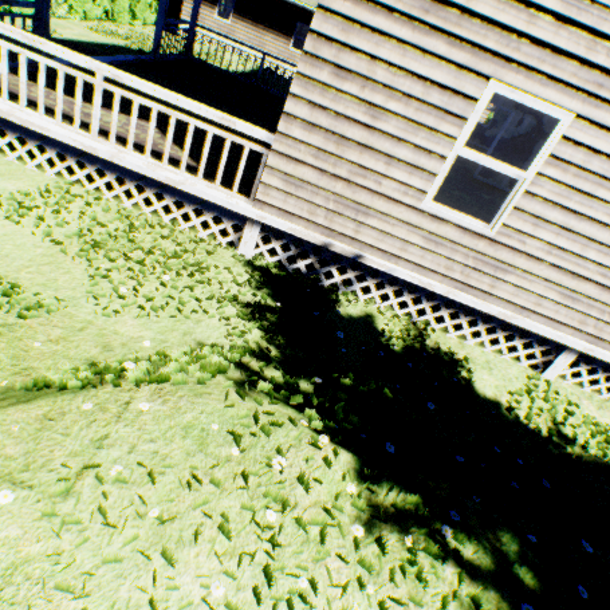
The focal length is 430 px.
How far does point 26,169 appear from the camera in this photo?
610 cm

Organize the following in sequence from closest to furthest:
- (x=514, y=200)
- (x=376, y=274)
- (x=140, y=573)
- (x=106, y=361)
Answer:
1. (x=140, y=573)
2. (x=106, y=361)
3. (x=514, y=200)
4. (x=376, y=274)

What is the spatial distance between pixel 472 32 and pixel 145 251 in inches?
179

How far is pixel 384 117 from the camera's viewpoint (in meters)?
5.15

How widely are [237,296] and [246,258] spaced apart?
1.07 meters

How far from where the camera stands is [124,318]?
4.45 metres

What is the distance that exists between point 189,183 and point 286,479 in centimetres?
440

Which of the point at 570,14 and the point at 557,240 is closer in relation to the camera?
the point at 570,14

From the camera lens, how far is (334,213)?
5853 millimetres

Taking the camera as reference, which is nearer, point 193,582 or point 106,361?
point 193,582

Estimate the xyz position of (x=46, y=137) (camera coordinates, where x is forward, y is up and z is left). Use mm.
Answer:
(5880, 2384, 3685)

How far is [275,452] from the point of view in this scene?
120 inches

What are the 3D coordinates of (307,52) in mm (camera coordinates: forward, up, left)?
(4893, 2913, -19)

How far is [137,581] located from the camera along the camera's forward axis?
217 cm

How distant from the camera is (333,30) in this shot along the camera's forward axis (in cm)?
475

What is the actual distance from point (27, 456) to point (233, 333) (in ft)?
8.54

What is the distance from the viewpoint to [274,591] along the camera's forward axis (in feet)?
7.73

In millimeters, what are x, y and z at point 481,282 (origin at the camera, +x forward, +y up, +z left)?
(6103, 327, -2453)

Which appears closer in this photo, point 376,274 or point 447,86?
point 447,86

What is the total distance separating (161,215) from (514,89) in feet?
15.8

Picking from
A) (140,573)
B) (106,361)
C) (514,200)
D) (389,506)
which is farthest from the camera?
(514,200)

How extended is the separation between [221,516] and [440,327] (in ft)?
16.8

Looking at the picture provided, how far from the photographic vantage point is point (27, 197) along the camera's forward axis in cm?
555
